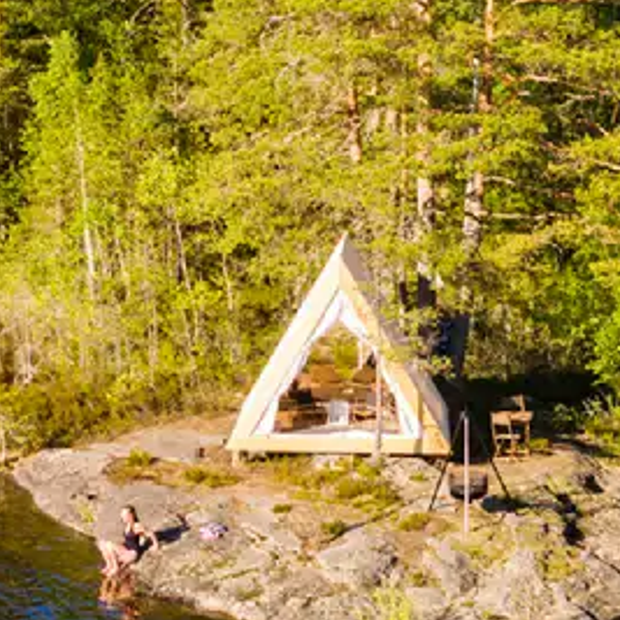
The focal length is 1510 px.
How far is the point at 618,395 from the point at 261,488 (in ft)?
39.4

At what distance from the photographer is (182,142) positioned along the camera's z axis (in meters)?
47.6

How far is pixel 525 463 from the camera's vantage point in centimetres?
3463

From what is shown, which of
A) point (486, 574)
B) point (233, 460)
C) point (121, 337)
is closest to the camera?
point (486, 574)

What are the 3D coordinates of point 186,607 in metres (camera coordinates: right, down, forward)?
(-2.34, 5.62, 28.65)

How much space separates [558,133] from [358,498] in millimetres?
12070

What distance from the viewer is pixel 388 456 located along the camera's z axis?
110ft

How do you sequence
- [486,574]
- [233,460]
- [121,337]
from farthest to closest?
1. [121,337]
2. [233,460]
3. [486,574]

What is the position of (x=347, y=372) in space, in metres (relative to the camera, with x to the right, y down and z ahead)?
(0.88, 1.51, 36.62)

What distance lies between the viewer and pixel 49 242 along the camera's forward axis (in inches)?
1851

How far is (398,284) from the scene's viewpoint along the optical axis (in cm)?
3386

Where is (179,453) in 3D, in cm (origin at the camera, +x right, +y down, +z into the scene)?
(-306, 337, 3534)

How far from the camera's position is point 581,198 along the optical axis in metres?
35.2

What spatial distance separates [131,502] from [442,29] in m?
12.6

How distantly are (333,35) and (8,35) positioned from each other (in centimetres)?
2729

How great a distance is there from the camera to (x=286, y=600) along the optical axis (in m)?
28.3

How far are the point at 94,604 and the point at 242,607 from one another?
2813 mm

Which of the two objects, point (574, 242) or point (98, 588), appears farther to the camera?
point (574, 242)

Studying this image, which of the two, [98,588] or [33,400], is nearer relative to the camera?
[98,588]

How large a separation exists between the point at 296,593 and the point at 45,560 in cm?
572

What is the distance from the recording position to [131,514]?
30.2 metres

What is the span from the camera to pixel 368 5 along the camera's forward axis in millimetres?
33546
